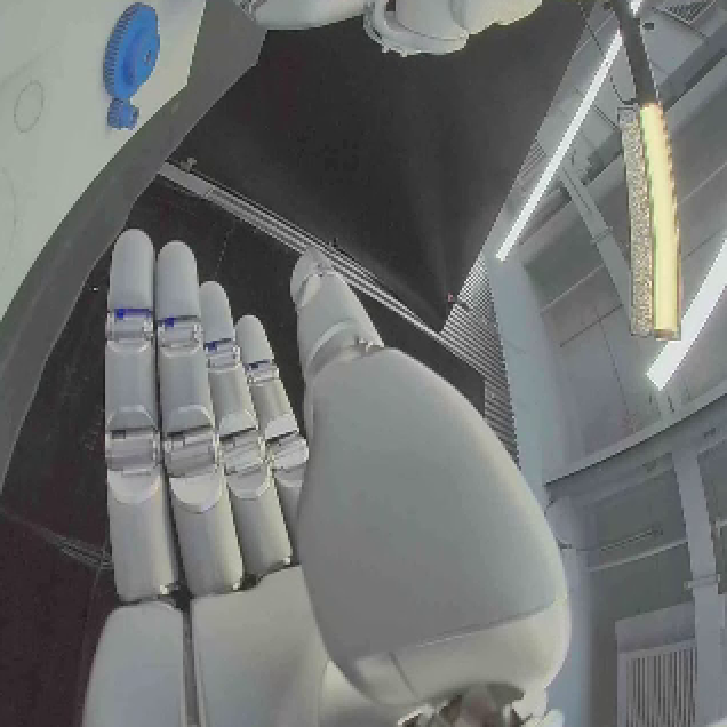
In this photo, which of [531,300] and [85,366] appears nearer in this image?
[85,366]

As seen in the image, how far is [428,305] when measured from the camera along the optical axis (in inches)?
57.76

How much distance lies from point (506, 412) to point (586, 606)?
4.323 feet

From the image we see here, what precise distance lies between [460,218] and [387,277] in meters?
0.398

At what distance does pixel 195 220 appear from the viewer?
30.54 inches

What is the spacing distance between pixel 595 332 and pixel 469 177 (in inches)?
82.44

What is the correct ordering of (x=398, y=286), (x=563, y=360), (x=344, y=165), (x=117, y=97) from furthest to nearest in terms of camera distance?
(x=563, y=360) → (x=398, y=286) → (x=344, y=165) → (x=117, y=97)

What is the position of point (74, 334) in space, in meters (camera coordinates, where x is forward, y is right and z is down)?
(0.524, -0.671, -0.060)

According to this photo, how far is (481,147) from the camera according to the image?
3.767 ft

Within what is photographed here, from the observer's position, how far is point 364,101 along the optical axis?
0.968 metres

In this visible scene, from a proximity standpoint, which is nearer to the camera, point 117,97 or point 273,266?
point 117,97

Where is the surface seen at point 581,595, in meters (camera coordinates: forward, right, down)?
(1.547, 1.483, 1.228)

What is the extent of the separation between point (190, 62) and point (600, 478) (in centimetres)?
238.8

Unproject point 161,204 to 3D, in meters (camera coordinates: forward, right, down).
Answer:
(0.724, -0.572, -0.370)

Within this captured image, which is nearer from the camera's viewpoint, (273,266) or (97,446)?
(97,446)

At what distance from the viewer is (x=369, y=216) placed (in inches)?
46.86

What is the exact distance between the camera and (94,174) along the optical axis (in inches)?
7.23

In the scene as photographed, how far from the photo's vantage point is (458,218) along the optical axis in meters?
1.296

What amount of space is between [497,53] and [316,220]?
929mm

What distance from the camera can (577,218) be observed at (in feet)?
8.739

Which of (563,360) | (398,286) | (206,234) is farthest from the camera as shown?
(563,360)

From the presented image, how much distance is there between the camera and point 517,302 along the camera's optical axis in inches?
94.76

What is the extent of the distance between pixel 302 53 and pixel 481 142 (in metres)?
0.762
